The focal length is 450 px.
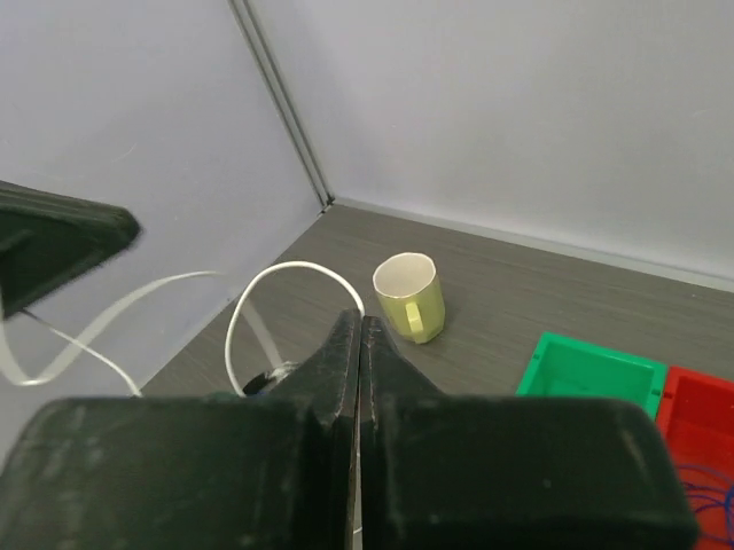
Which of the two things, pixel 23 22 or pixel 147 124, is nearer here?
pixel 23 22

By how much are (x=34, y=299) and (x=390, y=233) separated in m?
0.68

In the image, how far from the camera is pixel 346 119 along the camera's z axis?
0.82 meters

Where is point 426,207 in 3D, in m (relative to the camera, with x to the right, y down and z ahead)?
(0.108, -0.126, 0.851)

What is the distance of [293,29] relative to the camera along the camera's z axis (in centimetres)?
74.9

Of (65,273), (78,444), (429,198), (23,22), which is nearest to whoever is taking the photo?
(78,444)

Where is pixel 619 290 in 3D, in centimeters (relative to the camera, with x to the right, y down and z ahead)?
(33.4, 2.1, 59.4)

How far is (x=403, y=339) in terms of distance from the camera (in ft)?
2.12

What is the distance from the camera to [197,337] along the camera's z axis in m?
0.79

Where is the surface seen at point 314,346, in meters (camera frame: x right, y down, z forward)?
(-0.083, 0.111, 0.689)

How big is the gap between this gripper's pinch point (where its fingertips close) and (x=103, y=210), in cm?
12.1

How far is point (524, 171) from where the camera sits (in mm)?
658

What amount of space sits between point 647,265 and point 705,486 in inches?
11.61

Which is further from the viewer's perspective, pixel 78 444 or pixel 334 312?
pixel 334 312

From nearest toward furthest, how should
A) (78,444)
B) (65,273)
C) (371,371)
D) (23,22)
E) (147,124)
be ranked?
(78,444) < (371,371) < (65,273) < (23,22) < (147,124)

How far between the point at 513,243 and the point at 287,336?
0.39 meters

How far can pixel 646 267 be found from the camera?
0.61 m

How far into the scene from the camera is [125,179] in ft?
2.32

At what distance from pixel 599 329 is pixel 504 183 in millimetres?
262

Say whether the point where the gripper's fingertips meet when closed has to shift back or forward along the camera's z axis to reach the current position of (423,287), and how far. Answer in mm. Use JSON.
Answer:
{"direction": "forward", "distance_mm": 394}

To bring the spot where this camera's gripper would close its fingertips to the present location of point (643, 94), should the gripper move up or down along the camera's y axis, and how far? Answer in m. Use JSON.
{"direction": "up", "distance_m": 0.217}

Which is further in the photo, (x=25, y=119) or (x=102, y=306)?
(x=102, y=306)

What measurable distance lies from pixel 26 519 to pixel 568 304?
0.65 meters

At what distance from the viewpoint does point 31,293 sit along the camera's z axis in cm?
18.3

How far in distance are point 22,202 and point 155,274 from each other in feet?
2.14

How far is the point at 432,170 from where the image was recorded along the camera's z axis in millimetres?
771

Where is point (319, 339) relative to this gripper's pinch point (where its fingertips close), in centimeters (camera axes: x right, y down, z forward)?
(-7.4, 8.3, 54.7)
